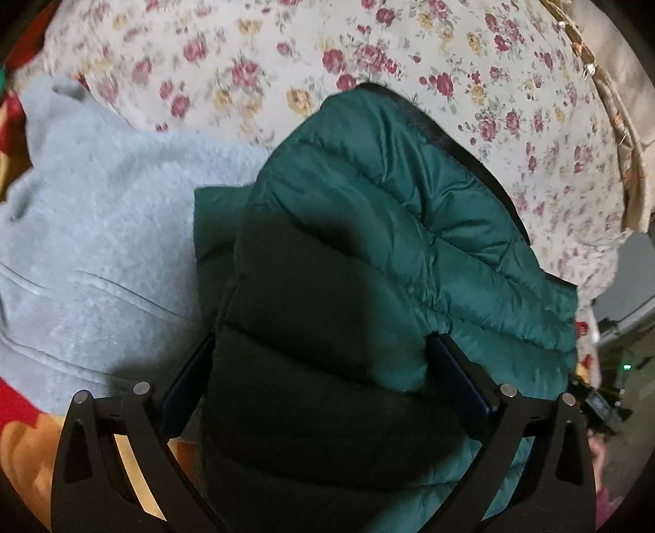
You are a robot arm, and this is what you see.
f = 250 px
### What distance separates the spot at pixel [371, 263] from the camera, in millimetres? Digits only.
94

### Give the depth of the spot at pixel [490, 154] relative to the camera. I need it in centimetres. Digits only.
22.1

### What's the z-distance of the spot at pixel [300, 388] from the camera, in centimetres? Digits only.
7.1

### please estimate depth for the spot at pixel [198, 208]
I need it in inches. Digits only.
4.8

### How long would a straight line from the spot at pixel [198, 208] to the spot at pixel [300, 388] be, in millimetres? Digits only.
105

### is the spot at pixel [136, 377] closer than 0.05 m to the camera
No

